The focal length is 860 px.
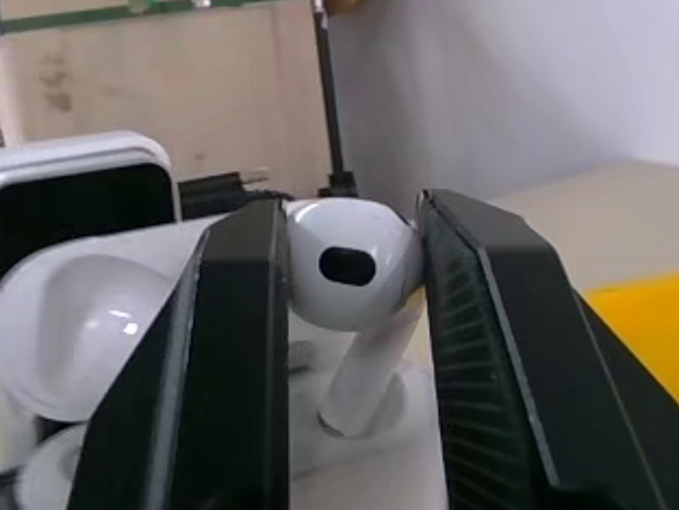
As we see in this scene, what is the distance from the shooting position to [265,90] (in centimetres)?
106.9

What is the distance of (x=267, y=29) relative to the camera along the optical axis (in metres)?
1.054

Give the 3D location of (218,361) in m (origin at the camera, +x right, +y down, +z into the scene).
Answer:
(-0.009, 0.008, 0.066)

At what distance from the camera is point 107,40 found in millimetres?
968

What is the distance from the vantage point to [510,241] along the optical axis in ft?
0.262

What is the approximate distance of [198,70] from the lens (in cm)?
102.4

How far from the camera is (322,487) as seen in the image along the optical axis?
106 millimetres

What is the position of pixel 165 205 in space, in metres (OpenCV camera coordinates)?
(-0.043, -0.013, 0.210)

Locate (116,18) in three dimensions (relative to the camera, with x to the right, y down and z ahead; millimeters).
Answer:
(-261, -276, 967)

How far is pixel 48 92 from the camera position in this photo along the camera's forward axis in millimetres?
951

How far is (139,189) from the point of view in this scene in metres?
0.205

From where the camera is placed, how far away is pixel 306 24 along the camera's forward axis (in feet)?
3.531
